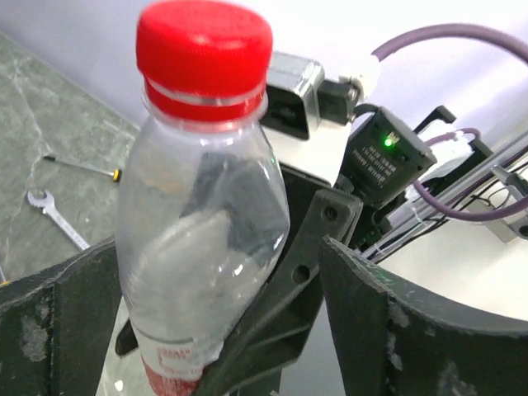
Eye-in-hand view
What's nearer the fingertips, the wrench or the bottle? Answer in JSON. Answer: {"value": "bottle"}
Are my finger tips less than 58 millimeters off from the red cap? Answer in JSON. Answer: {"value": false}
